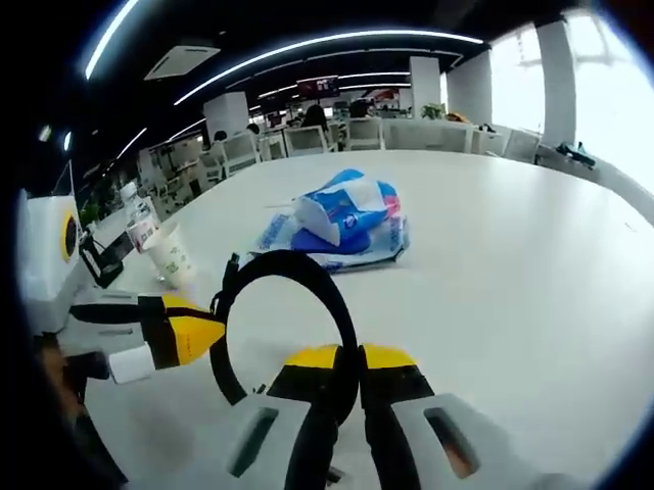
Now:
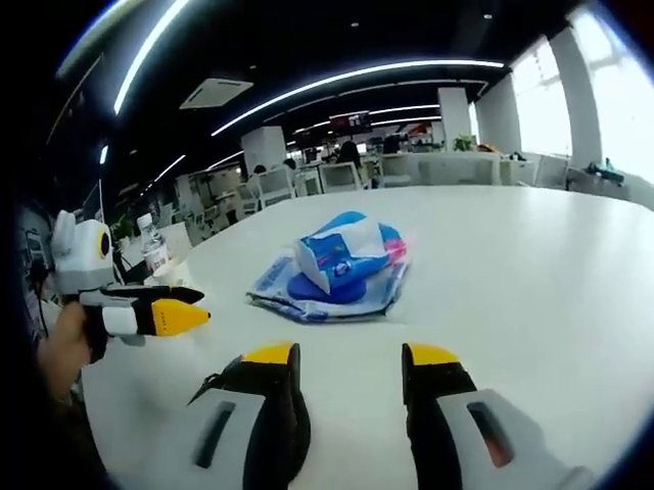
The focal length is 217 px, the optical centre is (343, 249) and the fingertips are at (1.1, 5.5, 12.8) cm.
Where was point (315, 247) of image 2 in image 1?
[323, 201]
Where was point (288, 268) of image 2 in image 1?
[288, 225]
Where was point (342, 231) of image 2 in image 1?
[346, 187]
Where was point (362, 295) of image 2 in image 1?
[367, 246]
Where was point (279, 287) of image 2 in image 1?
[282, 243]
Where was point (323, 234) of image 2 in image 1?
[329, 189]
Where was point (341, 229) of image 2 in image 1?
[344, 185]
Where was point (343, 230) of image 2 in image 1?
[347, 186]
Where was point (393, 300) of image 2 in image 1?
[402, 248]
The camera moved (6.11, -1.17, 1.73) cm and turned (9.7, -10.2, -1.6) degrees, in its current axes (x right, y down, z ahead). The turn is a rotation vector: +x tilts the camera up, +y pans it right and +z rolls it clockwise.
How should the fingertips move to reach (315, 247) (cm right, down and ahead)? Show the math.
Same point in image 1: (323, 201)
Lens distortion: small
With the camera's turn undone = (323, 201) rotated by (-9.7, 10.2, 1.6) degrees = (363, 239)
Shift in x = 363 − 315 = 48 px
Pixels from centre = 363 − 343 = 20 px
Depth = (focal length × move right − pixels from centre × move ahead) ÷ shift = (217 × 6.11 − 20 × 1.73) ÷ 48 = (1325.87 − 34.6) ÷ 48 = 1291.27 ÷ 48 = 26.9 cm
Right of the camera = (x − centre x) × depth ÷ focal length = (315 − 343) × 26.9 ÷ 217 = -3.5 cm
Down from the camera = (y − centre y) × depth ÷ focal length = (247 − 249) × 26.9 ÷ 217 = -0.2 cm
Offset = (right, down, depth) − fingertips = (-3.5, -0.2, 26.9) − (1.1, 5.5, 12.8) = (-4.6, -5.7, 14.1) cm
Between the fingers? no
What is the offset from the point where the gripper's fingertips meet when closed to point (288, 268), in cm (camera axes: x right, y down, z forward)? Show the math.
Same point in image 1: (288, 225)
Lens distortion: small
With the camera's turn undone = (288, 225) rotated by (-9.7, 10.2, 1.6) degrees = (328, 261)
Shift in x = 328 − 288 = 40 px
Pixels from centre = 328 − 343 = -15 px
Depth = (focal length × move right − pixels from centre × move ahead) ÷ shift = (217 × 6.11 − (-15) × 1.73) ÷ 40 = (1325.87 − (-25.95)) ÷ 40 = 1351.82 ÷ 40 = 33.8 cm
Right of the camera ≈ -8.8 cm
Down from the camera ≈ 3.2 cm
Offset = (right, down, depth) − fingertips = (-8.8, 3.2, 33.8) − (1.1, 5.5, 12.8) = (-9.9, -2.3, 21.0) cm
Between the fingers? no
